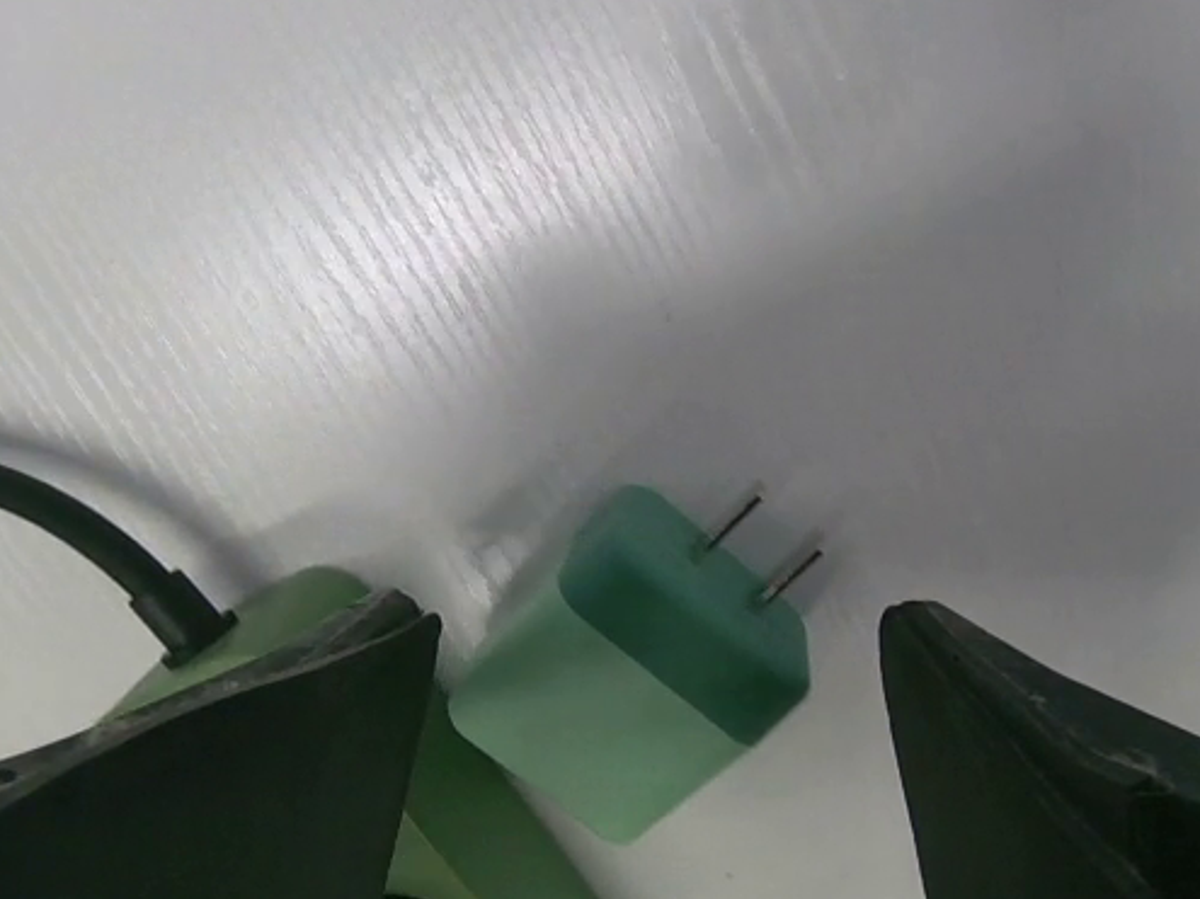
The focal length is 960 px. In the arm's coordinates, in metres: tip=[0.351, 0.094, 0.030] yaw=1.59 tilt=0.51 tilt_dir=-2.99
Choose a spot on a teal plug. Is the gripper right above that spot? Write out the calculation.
Teal plug: pixel (658, 657)
Where the gripper would land: (653, 618)
Error right in the picture ≈ 0.001 m
Error up in the picture ≈ -0.004 m
Picture right, in the arm's axes = (cos(yaw), sin(yaw)) = (cos(1.59), sin(1.59)) = (-0.019, 1.000)
Picture up, in the arm's axes = (-sin(yaw), cos(yaw)) = (-1.000, -0.019)
Move = error right · picture right + error up · picture up = 0.001 · (-0.019, 1.000) + (-0.004) · (-1.000, -0.019) = (0.004, 0.001) m
Target = tip + move = (0.351, 0.094) + (0.004, 0.001) = (0.355, 0.095) m
Distance to move = √(0.004² + 0.001²) = 0.004 m
Lined up (within 0.02 m)? 0.004 < 0.02, so yes
